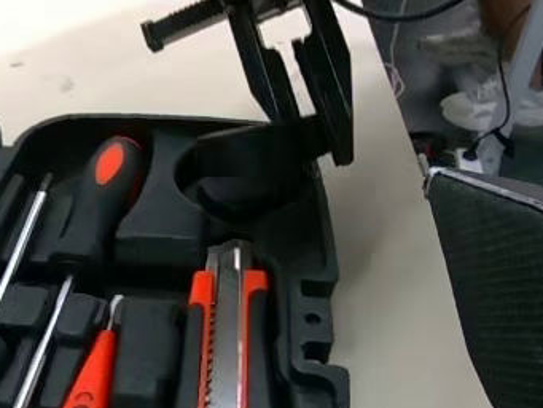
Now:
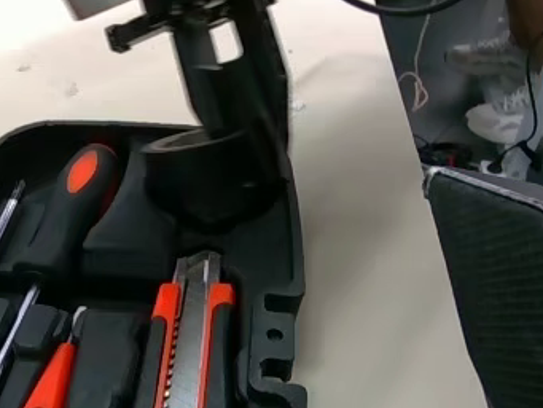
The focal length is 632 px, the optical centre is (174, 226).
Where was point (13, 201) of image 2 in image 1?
[42, 193]
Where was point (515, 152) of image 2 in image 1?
[489, 139]
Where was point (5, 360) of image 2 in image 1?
[48, 348]
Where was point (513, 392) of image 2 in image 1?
on the gripper
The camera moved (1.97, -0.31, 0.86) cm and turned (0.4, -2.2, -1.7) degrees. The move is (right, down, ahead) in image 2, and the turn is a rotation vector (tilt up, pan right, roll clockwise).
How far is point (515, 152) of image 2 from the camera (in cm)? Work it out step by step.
In image 1: (489, 139)
Lens distortion: small
With the camera's turn undone = (489, 139) rotated by (-0.4, 2.2, 1.7) degrees = (522, 152)
Shift in x = 522 - 515 = 7 px, too small to triangulate
Depth by eye ≈ 126.5 cm
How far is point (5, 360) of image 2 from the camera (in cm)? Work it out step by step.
In image 1: (48, 348)
Lens distortion: small
With the camera's turn undone = (48, 348) rotated by (-0.4, 2.2, 1.7) degrees = (69, 348)
Shift in x = 69 - 5 = 64 px
Pixels from centre = 69 - 174 = -105 px
Depth = (focal length * move right - pixels from centre * move ahead) / shift = (632 * 1.97 - (-105) * 0.86) / 64 = (1245.04 - (-90.3)) / 64 = 1335.34 / 64 = 20.9 cm
